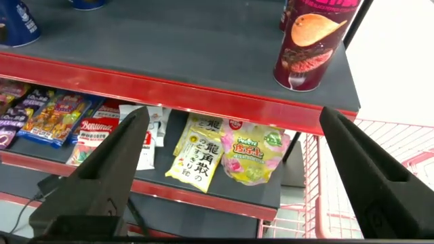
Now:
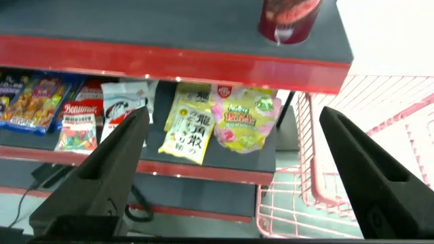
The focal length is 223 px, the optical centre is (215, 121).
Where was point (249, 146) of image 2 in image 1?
[255, 179]
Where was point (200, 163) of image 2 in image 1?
[205, 190]
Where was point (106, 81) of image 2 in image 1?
[124, 102]
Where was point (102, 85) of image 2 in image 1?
[120, 106]
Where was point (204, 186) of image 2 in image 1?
[205, 214]
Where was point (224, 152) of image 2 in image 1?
[230, 183]
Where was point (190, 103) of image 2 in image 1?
[200, 130]
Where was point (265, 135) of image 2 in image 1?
[271, 169]
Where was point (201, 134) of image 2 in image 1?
[209, 162]
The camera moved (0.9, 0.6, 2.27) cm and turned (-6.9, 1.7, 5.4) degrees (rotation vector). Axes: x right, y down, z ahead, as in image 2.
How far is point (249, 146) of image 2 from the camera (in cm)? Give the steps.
In image 1: (255, 179)
Lens distortion: small
Without the rotation = (255, 179) rotated by (6.9, -1.7, -5.4) degrees = (251, 147)
Shift in x = 251 - 249 = 2 px, too small to triangulate
Depth by eye ≈ 62.1 cm
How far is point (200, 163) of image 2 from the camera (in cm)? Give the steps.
In image 1: (205, 190)
Lens distortion: small
Without the rotation = (205, 190) rotated by (6.9, -1.7, -5.4) degrees = (204, 163)
Shift in x = 204 - 200 = 4 px, too small to triangulate
Depth by eye ≈ 62.5 cm
